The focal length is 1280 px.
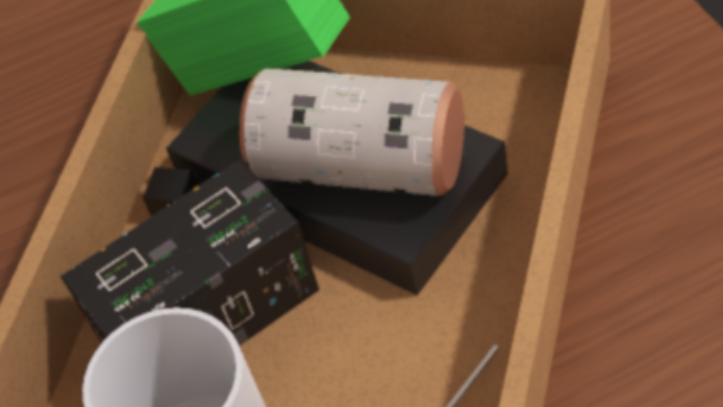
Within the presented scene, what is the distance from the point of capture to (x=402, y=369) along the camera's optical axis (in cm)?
73.8

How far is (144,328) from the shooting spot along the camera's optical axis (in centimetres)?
68.0

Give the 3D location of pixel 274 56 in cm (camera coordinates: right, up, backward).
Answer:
(-5.4, 9.2, -80.5)

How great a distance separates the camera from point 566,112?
0.742 m

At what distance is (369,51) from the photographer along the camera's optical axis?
89.7 centimetres

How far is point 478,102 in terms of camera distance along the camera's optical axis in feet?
2.799

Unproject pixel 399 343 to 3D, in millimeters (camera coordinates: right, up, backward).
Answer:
(22, -82, -749)

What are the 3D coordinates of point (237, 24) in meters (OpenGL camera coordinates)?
(-0.077, 0.111, -0.799)

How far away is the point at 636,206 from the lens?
30.95 inches

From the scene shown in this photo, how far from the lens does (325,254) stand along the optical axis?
796 millimetres

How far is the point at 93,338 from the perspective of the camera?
78.4 centimetres

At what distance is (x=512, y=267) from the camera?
76.9cm
